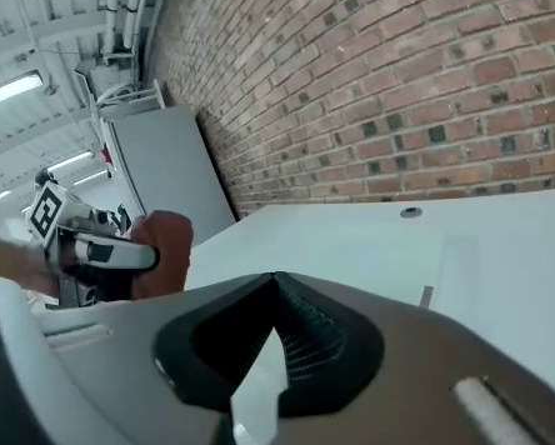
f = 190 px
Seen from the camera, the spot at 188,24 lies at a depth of 709 millimeters.
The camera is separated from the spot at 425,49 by 256 millimeters.
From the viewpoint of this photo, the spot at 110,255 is 170 millimeters away.
